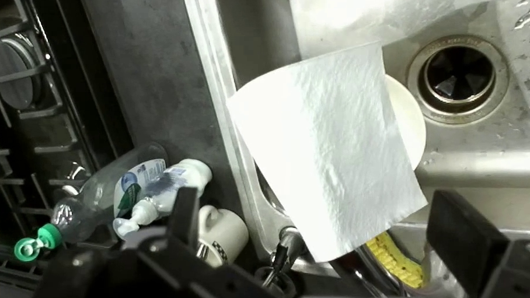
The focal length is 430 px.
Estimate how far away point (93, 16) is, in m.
0.625
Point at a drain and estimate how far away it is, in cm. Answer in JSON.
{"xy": [459, 73], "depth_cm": 56.4}
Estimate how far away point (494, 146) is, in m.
0.549
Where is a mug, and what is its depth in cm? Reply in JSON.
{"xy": [223, 230], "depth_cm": 60.8}
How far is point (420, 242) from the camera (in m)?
0.518
